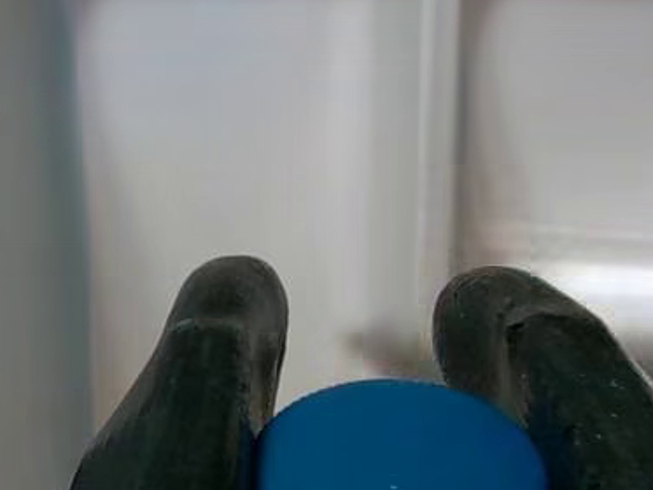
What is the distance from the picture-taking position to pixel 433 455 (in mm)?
68

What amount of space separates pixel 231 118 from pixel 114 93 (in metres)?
0.037

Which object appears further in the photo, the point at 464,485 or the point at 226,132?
the point at 226,132

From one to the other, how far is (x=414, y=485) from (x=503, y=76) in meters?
0.177

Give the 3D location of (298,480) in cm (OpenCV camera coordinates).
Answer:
(-0.3, 2.2, 6.5)

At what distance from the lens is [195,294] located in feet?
0.273

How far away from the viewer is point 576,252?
0.748 ft

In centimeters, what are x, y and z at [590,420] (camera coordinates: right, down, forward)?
(2.4, 1.6, 6.6)

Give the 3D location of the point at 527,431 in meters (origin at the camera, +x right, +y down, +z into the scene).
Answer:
(0.021, 0.019, 0.073)

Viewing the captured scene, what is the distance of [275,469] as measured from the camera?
66mm

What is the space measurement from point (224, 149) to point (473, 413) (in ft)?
0.530

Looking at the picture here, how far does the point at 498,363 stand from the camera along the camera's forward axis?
0.083m

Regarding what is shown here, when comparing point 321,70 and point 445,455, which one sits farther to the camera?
point 321,70

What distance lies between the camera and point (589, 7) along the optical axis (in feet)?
0.719

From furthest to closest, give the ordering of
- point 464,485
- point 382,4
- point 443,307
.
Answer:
1. point 382,4
2. point 443,307
3. point 464,485

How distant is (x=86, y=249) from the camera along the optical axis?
0.735ft

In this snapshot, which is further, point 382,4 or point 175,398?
point 382,4

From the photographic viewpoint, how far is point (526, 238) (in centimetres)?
22.6

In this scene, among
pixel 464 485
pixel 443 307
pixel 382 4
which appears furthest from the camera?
pixel 382 4

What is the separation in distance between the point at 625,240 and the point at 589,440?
0.591 feet

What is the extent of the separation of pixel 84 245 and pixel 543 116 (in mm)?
150

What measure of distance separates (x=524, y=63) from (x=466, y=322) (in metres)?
0.149

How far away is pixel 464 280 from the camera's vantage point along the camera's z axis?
0.098 metres
